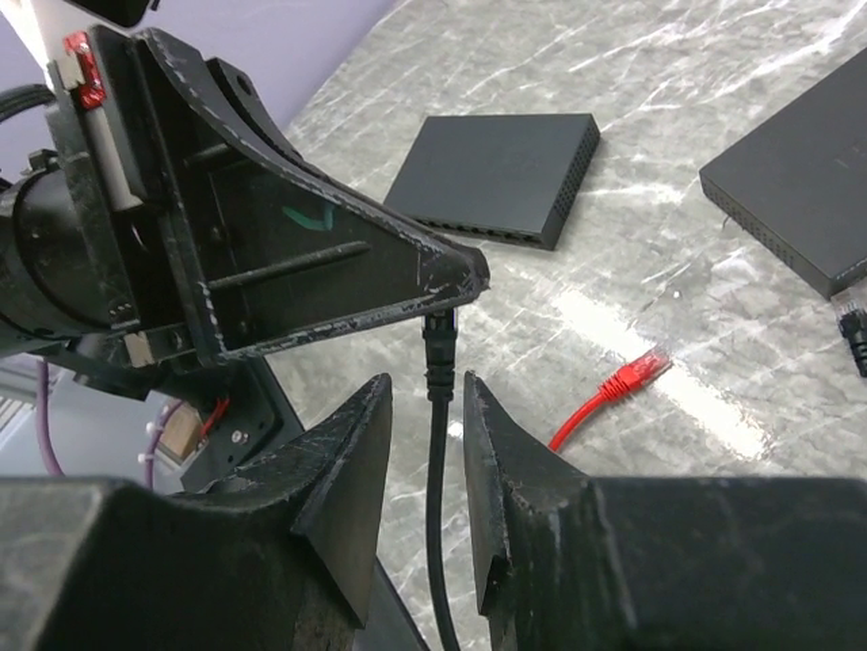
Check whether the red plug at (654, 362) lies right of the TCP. Yep
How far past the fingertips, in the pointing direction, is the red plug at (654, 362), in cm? 9.6 centimeters
